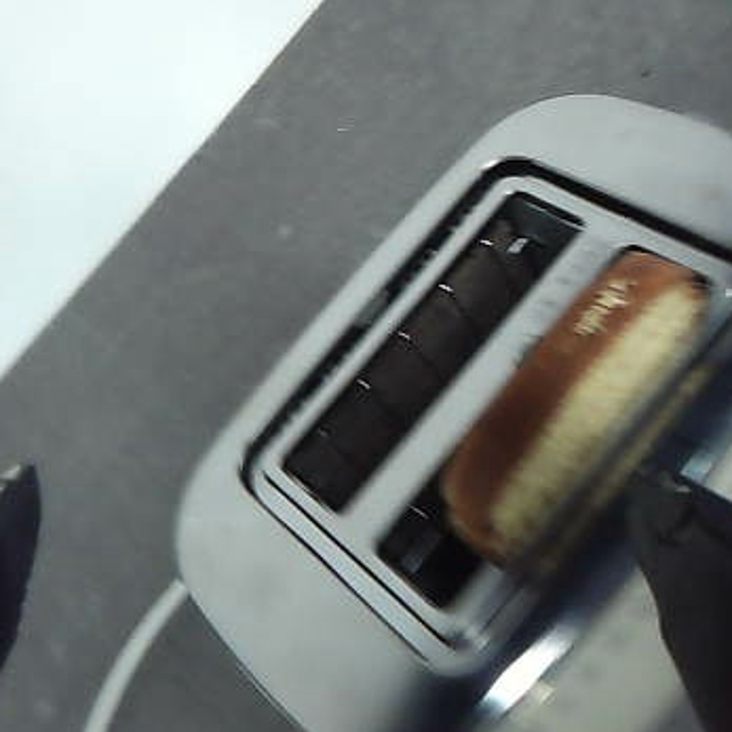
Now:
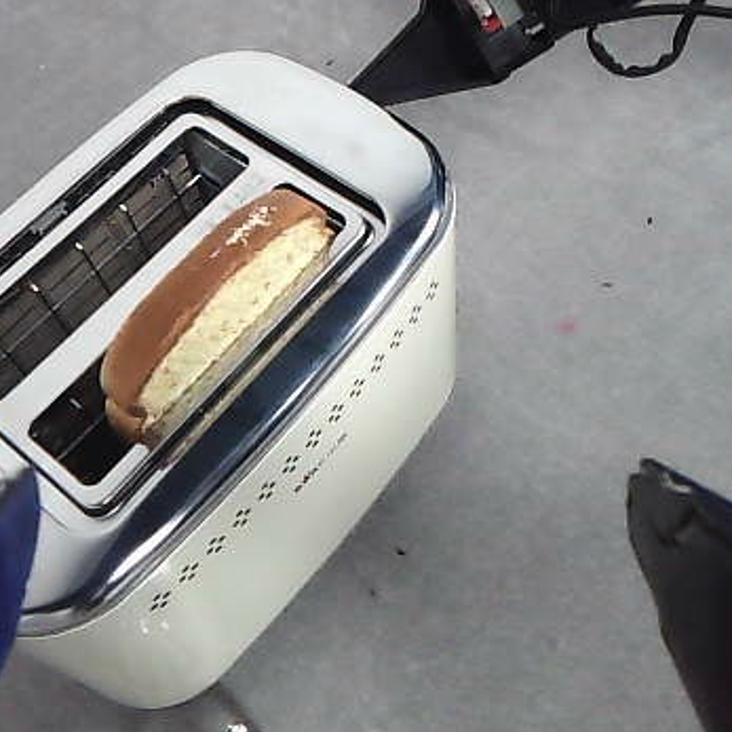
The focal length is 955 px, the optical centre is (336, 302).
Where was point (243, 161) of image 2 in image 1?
[576, 223]
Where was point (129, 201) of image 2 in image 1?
[452, 280]
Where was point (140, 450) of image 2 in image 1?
[496, 570]
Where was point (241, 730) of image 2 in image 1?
out of view
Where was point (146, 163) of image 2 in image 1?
[468, 240]
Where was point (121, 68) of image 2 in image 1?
[418, 117]
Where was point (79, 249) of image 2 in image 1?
[405, 339]
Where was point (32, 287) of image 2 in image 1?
[363, 385]
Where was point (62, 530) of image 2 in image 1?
[422, 663]
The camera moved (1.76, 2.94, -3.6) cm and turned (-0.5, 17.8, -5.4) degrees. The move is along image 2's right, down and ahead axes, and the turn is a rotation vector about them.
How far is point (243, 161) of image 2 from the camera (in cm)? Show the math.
Same point in image 1: (576, 223)
Lens distortion: small
Without the rotation = (576, 223) rotated by (0.5, -17.8, 5.4) degrees = (281, 225)
Disparity in y = 225 - 161 = 64 px
Pixels from centre = 225 - 302 = -77 px
Depth = (focal length * move down - pixels from centre * move ahead) / disparity = (955 * 2.94 - (-77) * (-3.6)) / 64 = (2807.7 - 277.2) / 64 = 2530.5 / 64 = 39.5 cm
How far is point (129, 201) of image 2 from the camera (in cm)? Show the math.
Same point in image 1: (452, 280)
Lens distortion: small
Without the rotation = (452, 280) rotated by (0.5, -17.8, 5.4) degrees = (155, 268)
Disparity in y = 268 - 201 = 67 px
Pixels from centre = 268 - 302 = -34 px
Depth = (focal length * move down - pixels from centre * move ahead) / disparity = (955 * 2.94 - (-34) * (-3.6)) / 67 = (2807.7 - 122.4) / 67 = 2685.3 / 67 = 40.1 cm
